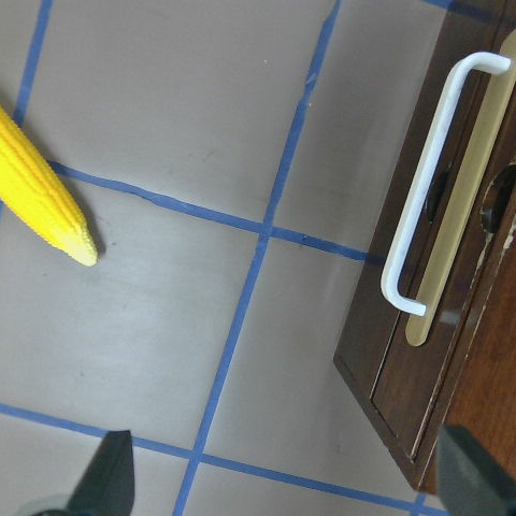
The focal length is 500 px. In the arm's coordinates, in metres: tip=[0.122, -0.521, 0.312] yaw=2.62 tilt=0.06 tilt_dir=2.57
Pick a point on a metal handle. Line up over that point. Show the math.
Metal handle: pixel (491, 63)
Where the gripper would land: (236, 281)
Gap right in the picture ≈ 0.152 m
Gap up in the picture ≈ 0.155 m
Picture right, in the arm's axes = (cos(yaw), sin(yaw)) = (cos(2.62), sin(2.62)) = (-0.867, 0.498)
Picture up, in the arm's axes = (-sin(yaw), cos(yaw)) = (-0.498, -0.867)
Move = gap right × picture right + gap up × picture up = 0.152 × (-0.867, 0.498) + 0.155 × (-0.498, -0.867) = (-0.209, -0.059) m
Target = tip + move = (0.122, -0.521) + (-0.209, -0.059) = (-0.087, -0.580) m
Length of the move = √((-0.209)² + (-0.059)²) = 0.217 m
Lined up before the move (within 0.02 m)? 0.217 ≥ 0.02, so no
